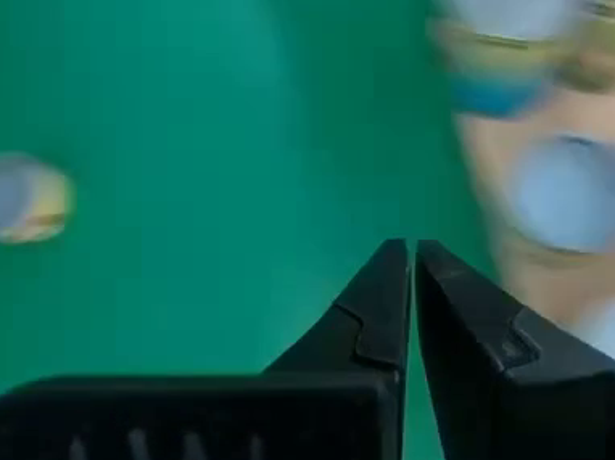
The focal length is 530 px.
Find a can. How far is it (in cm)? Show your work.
Position in the image: (13, 197)
Endpoints: (13, 153), (13, 242)
Size in pixels = 242 − 153 = 89 px
Physical size ≈ 7.0 cm
Distance = focal length × physical size ÷ size in pixels = 530 × 7.0 ÷ 89 = 41.7 cm
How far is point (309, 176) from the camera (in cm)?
40.3
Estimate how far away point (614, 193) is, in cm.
26.8
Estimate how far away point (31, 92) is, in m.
0.465
